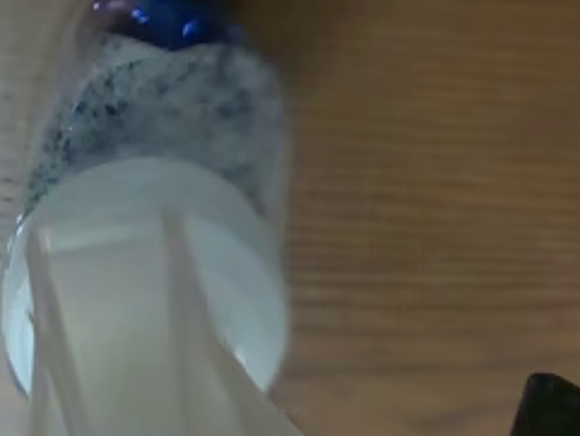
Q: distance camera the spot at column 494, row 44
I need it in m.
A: 0.241
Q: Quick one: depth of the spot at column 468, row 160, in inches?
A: 10.1
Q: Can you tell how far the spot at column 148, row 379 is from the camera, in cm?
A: 9.9
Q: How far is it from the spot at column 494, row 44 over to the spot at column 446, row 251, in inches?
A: 2.7
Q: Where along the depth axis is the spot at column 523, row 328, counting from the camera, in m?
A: 0.288
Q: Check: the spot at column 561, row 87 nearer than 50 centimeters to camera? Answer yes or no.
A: Yes.
